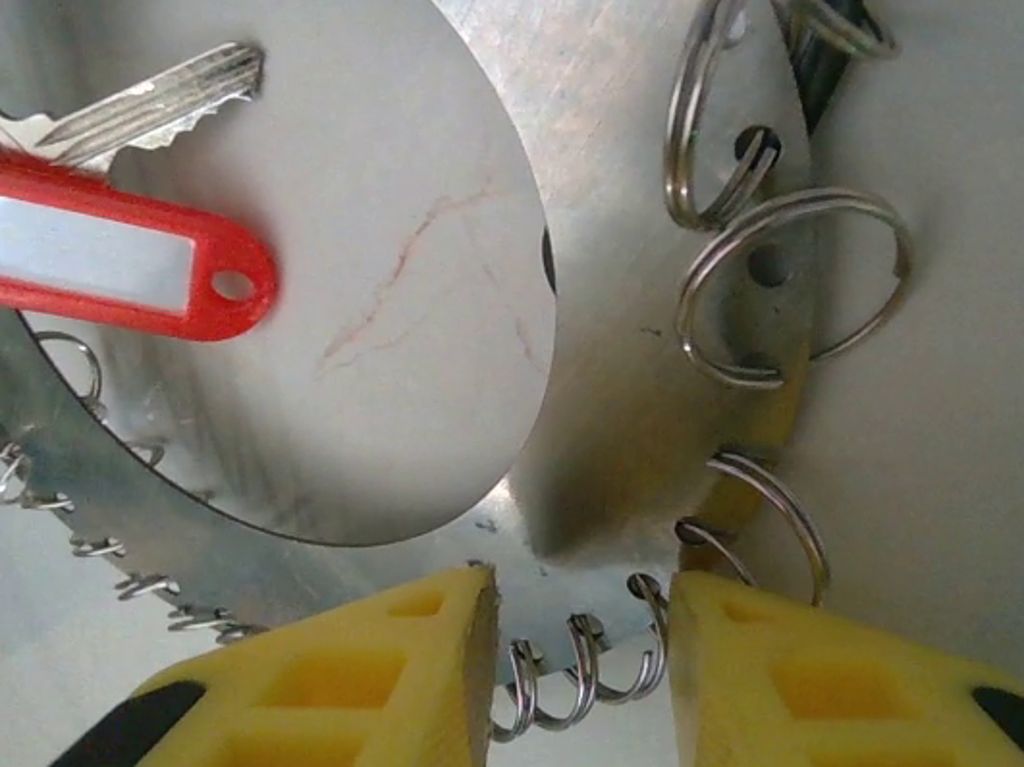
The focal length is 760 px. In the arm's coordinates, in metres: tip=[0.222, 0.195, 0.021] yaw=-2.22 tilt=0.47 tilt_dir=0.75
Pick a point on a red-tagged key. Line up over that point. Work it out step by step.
Red-tagged key: at (62, 243)
Where the gripper would land: (601, 584)
Gap right in the picture ≈ -0.071 m
Gap up in the picture ≈ 0.040 m
Picture right, in the arm's axes = (cos(yaw), sin(yaw)) = (cos(-2.22), sin(-2.22)) = (-0.605, -0.797)
Picture up, in the arm's axes = (-sin(yaw), cos(yaw)) = (0.797, -0.605)
Move = gap right × picture right + gap up × picture up = -0.071 × (-0.605, -0.797) + 0.040 × (0.797, -0.605) = (0.075, 0.032) m
Goal = tip + move = (0.222, 0.195) + (0.075, 0.032) = (0.297, 0.227) m
Length of the move = √(0.075² + 0.032²) = 0.082 m
Lined up to begin with (within 0.02 m)? 0.082 ≥ 0.02, so no
